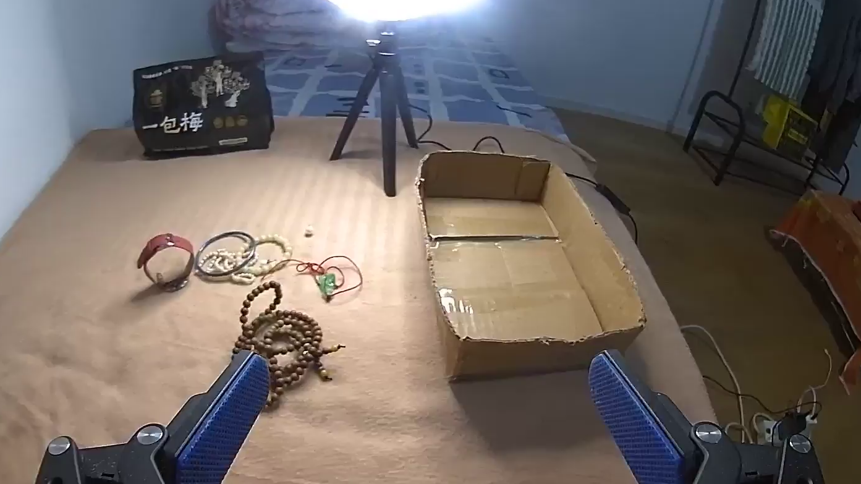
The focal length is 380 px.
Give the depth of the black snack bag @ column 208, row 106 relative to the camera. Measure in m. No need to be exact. Approximately 0.48 m
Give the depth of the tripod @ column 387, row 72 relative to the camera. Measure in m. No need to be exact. Approximately 0.43 m
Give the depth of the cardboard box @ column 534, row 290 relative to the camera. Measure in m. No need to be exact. Approximately 0.36 m
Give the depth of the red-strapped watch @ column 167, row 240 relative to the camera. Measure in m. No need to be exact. Approximately 0.30 m
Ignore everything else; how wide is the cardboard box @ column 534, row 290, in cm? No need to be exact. Approximately 18 cm
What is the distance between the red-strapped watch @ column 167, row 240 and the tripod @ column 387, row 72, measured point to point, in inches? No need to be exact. Approximately 12 in
